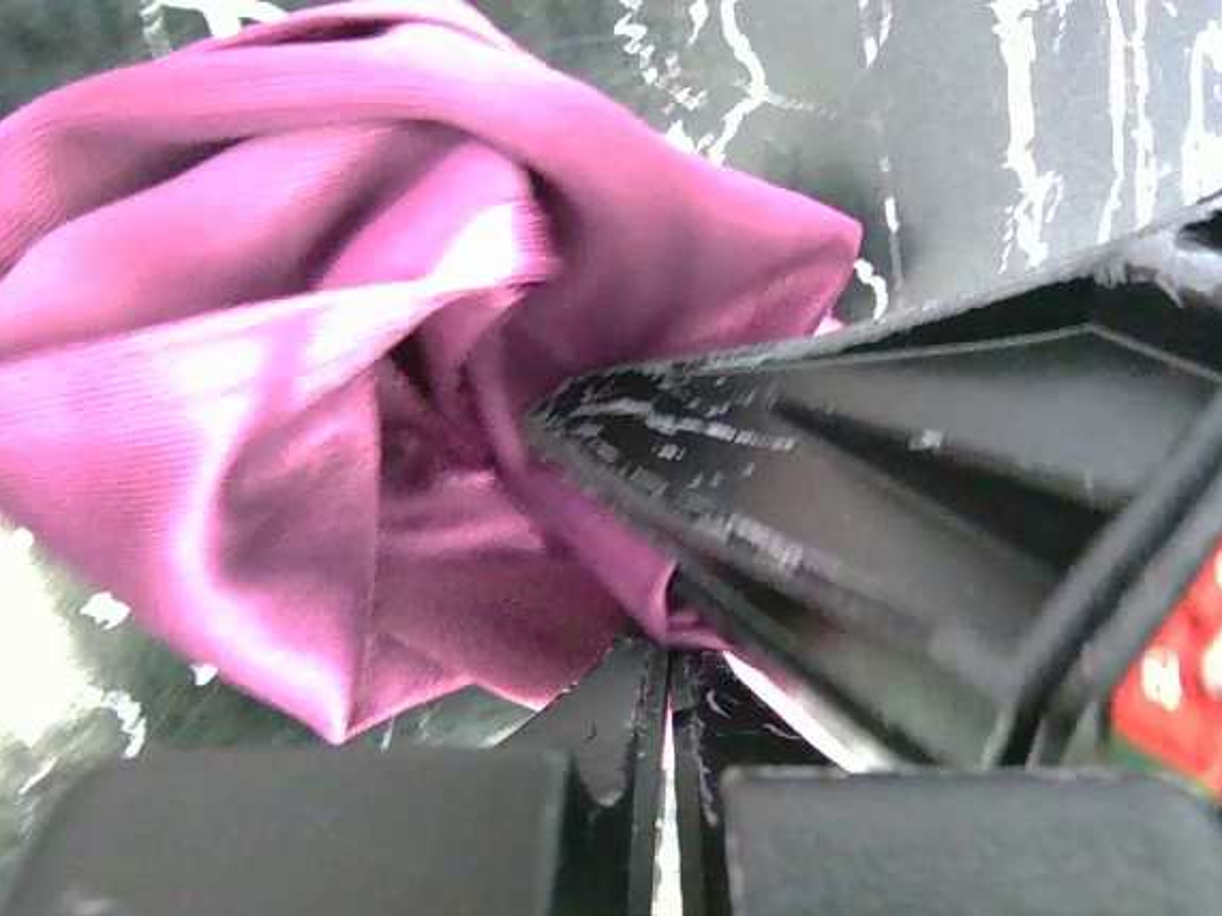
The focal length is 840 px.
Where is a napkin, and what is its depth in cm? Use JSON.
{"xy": [277, 407], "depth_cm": 9.7}
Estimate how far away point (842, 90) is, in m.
0.156
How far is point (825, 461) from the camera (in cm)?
10.2
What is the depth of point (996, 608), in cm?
8.3
